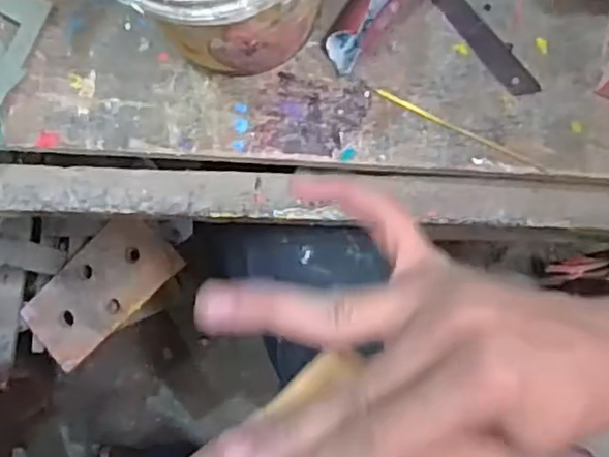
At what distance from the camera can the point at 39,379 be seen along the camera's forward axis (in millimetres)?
1042

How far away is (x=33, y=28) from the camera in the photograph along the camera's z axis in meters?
0.447

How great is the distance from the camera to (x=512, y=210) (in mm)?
439

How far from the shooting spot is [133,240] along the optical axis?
73.0cm

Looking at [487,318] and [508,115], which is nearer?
[487,318]

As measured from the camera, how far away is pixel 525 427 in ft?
0.750

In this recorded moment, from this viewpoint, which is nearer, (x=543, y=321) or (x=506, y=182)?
(x=543, y=321)

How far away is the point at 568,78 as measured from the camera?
1.395 feet

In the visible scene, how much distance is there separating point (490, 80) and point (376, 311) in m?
0.237

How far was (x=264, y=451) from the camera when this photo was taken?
0.234 m

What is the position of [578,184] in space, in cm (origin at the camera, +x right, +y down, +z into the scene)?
(17.0, -2.7, 42.6)

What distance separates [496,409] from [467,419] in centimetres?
1.0

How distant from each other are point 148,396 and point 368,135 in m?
0.705

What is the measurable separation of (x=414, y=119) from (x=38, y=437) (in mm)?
884

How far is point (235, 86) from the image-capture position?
437 millimetres

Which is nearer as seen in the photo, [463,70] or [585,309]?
[585,309]

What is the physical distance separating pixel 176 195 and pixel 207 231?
0.102m

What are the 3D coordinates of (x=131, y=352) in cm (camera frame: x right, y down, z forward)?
(-26.1, 18.7, 102.3)

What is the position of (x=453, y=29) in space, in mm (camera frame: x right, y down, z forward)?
(94, -126, 433)

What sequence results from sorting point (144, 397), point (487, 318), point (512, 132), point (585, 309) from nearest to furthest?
point (487, 318), point (585, 309), point (512, 132), point (144, 397)

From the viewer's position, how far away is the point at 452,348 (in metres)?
0.229

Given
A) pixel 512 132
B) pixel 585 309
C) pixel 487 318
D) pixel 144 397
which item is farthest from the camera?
pixel 144 397

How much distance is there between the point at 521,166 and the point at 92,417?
0.836 metres
